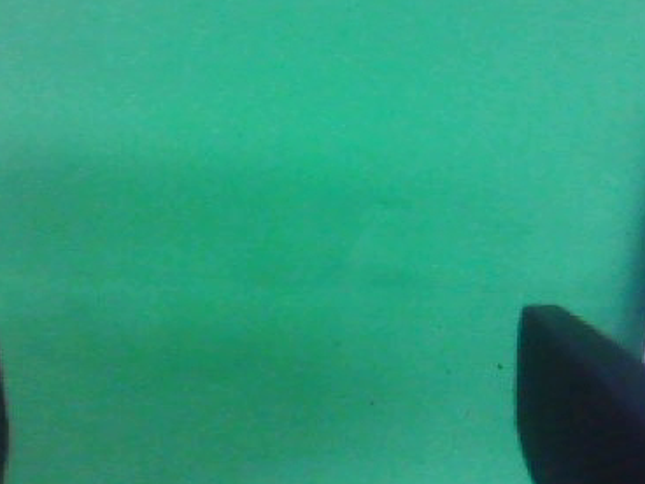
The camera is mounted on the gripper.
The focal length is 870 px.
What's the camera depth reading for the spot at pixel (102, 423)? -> 233 millimeters
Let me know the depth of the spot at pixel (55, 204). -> 207 millimeters
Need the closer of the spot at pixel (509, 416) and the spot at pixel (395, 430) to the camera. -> the spot at pixel (509, 416)
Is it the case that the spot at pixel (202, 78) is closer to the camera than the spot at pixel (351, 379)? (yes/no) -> yes
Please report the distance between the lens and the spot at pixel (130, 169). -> 211 millimeters
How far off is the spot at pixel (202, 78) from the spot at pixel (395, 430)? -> 123 millimeters
